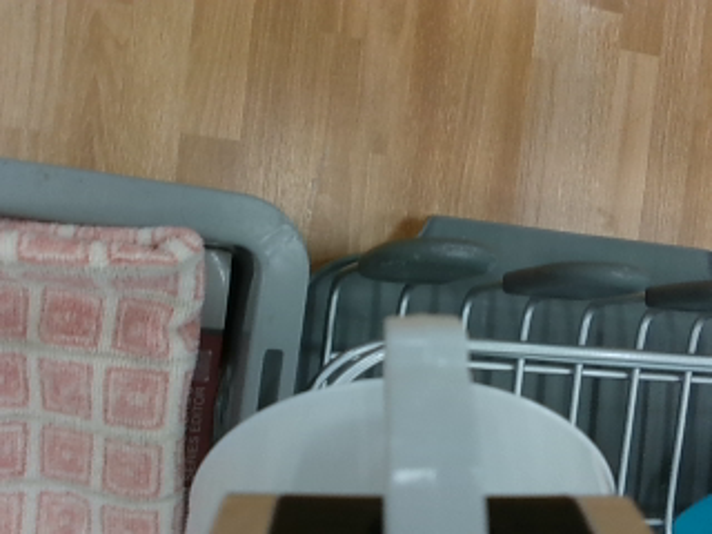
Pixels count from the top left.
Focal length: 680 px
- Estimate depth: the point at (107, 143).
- 309 mm.
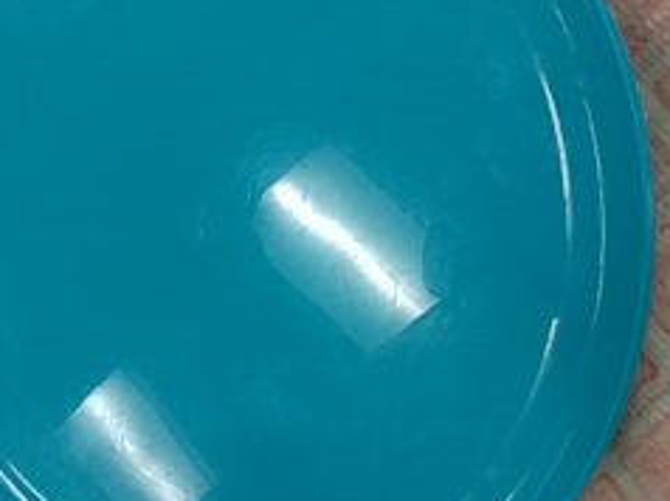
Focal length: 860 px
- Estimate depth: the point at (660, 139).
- 140 mm.
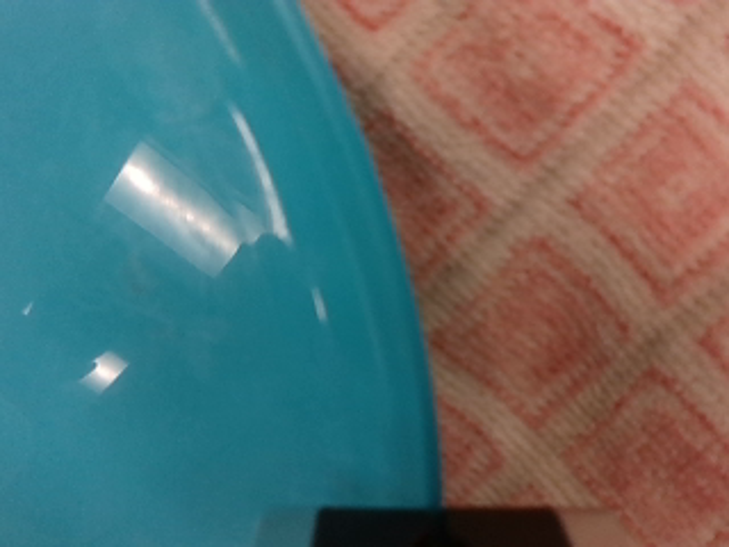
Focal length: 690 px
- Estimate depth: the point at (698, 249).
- 73 mm.
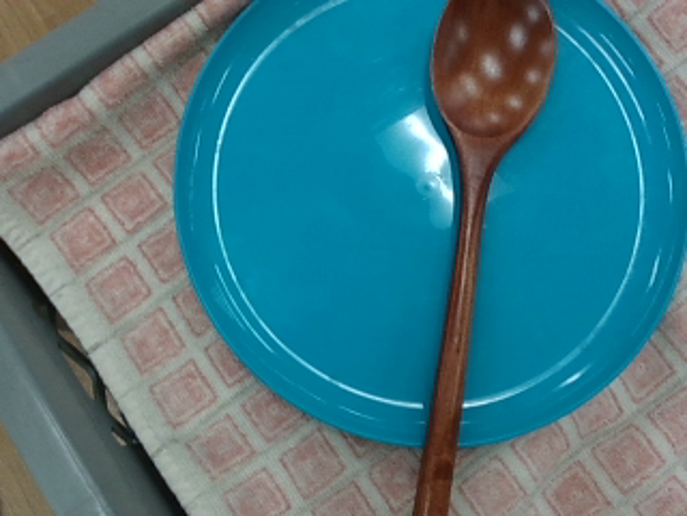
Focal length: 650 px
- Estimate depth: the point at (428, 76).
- 237 mm.
